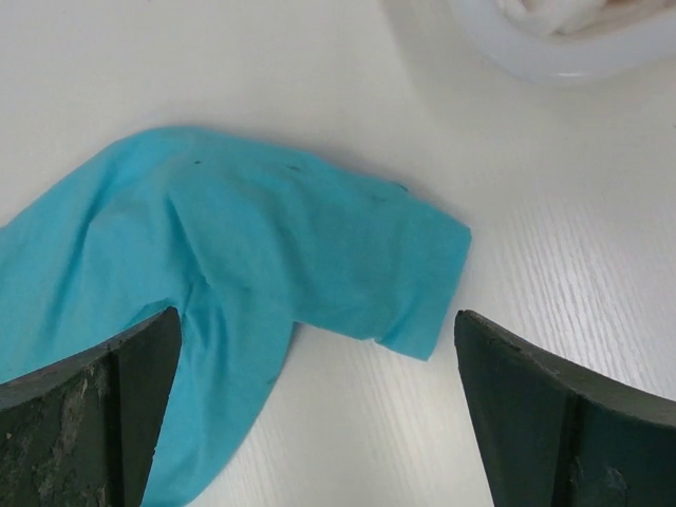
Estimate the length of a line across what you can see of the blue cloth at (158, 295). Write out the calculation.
True size ~ 21.8 cm
Edges: (80, 166), (244, 437)
Size in the image = sqrt((244 - 80)**2 + (437 - 166)**2) = 317 px
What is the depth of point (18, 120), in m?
0.347
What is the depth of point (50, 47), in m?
0.338
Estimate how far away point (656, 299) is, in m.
0.232
